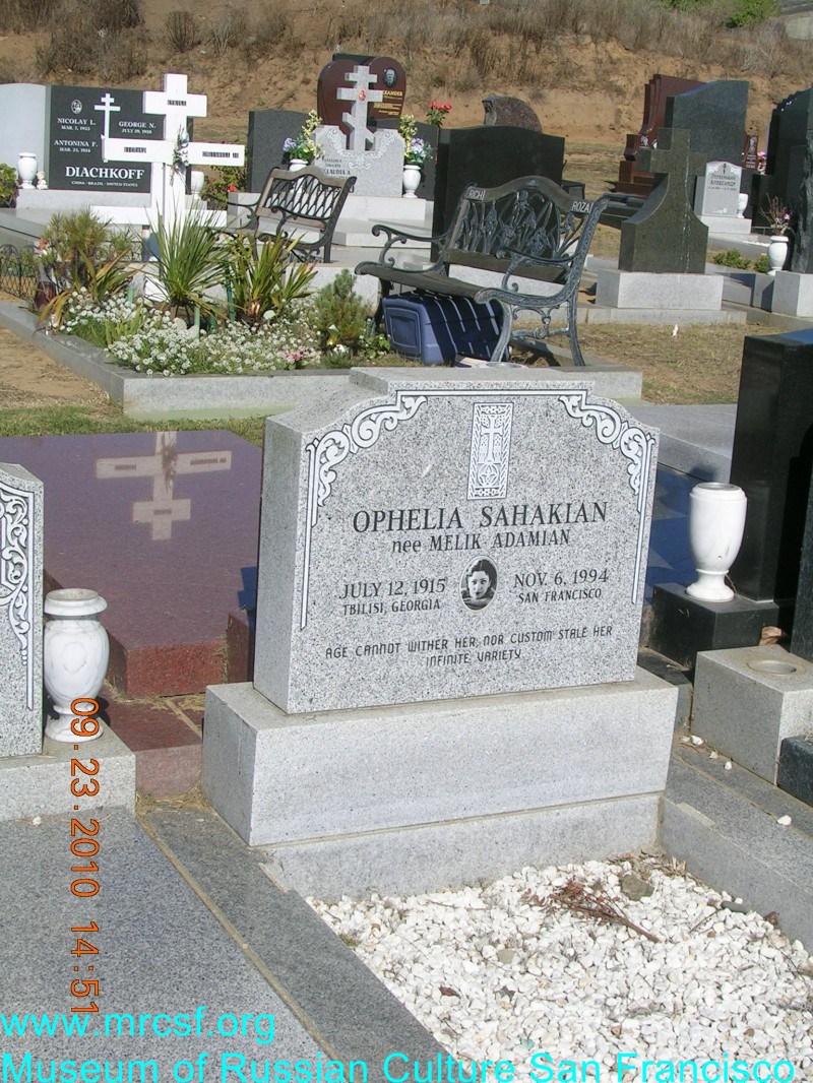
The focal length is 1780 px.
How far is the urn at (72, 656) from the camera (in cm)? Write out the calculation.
Endpoints: (76, 589), (76, 742)
Actual size ≈ 29.1 cm
Size in pixels = 742 - 589 = 153 px
Depth = focal length · actual size / size in pixels = 1780 · 29.1 / 153 = 338.5 cm
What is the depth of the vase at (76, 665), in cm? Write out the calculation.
Endpoints: (76, 589), (76, 742)
Actual size ≈ 29.1 cm
Size in pixels = 742 - 589 = 153 px
Depth = focal length · actual size / size in pixels = 1780 · 29.1 / 153 = 338.5 cm
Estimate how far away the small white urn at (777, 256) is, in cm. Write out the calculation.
Endpoints: (775, 235), (773, 276)
Actual size ≈ 28.9 cm
Size in pixels = √((775 - 773)² + (276 - 235)²) = 41 px
Depth = focal length · actual size / size in pixels = 1780 · 28.9 / 41 = 1254.7 cm
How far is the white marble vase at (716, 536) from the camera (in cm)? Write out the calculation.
Endpoints: (719, 482), (714, 603)
Actual size ≈ 28.3 cm
Size in pixels = √((719 - 714)² + (603 - 482)²) = 121 px
Depth = focal length · actual size / size in pixels = 1780 · 28.3 / 121 = 416.3 cm
